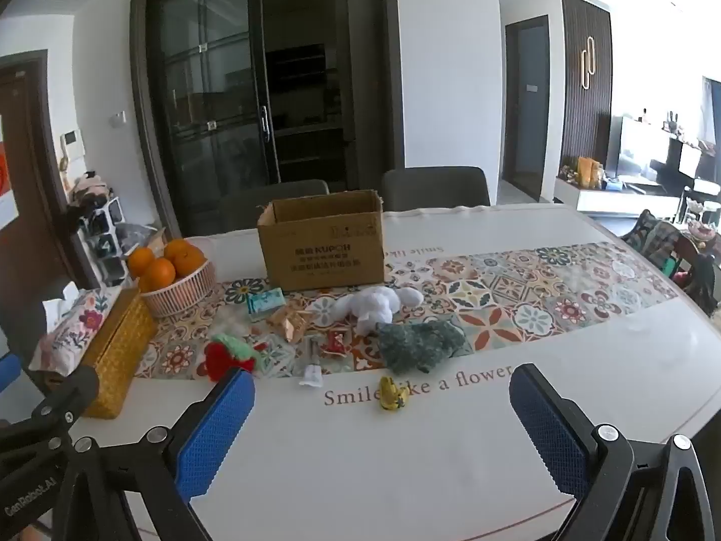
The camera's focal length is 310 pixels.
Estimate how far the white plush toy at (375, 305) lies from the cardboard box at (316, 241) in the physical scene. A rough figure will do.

17 centimetres

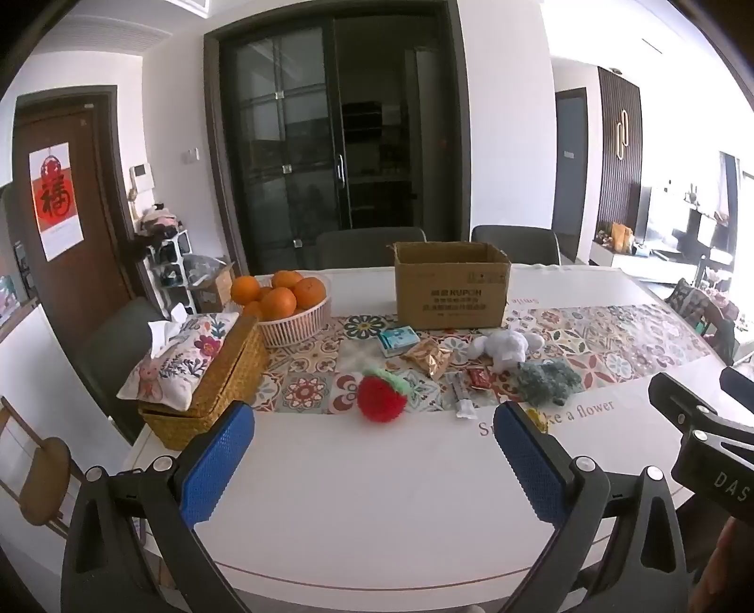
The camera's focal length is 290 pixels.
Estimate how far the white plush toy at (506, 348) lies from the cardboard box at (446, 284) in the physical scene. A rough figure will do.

17 centimetres

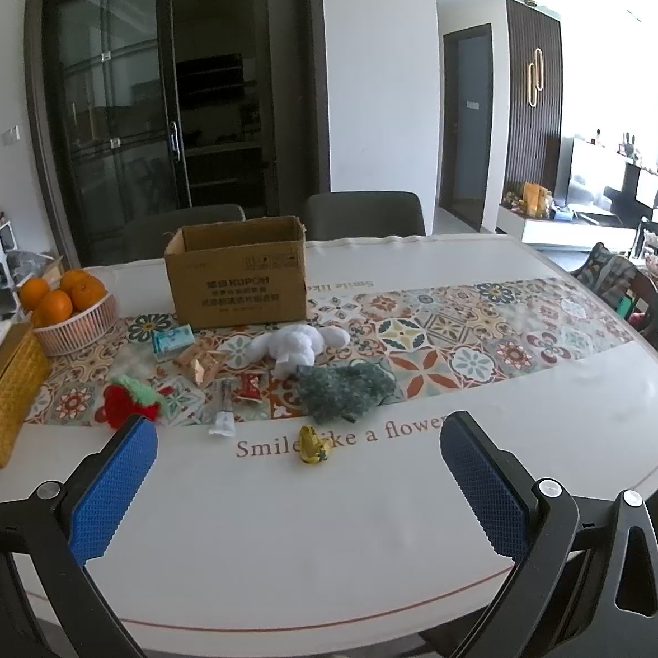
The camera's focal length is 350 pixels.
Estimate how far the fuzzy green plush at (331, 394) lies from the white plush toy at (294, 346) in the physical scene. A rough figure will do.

9 centimetres

